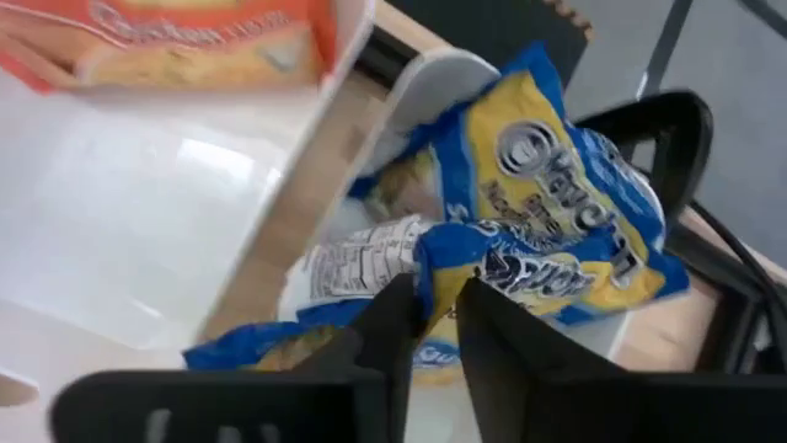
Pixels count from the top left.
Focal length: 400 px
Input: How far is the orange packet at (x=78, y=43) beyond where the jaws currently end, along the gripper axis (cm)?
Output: 6.5 centimetres
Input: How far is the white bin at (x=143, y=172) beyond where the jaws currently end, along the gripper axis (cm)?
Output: 9.4 centimetres
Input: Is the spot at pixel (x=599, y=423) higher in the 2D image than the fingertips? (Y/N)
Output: N
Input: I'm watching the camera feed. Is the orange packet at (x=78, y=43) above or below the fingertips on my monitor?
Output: above
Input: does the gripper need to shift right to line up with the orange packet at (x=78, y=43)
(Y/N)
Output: N
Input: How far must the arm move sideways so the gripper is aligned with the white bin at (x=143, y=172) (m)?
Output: 0.135 metres to the left
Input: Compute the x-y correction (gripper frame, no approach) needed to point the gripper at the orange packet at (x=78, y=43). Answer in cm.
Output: 13.0 centimetres to the left; 6.7 centimetres up
